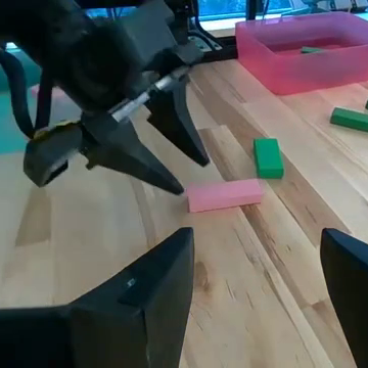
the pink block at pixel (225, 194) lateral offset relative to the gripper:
left 0.8 inches
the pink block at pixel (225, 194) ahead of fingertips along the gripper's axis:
8.8 inches
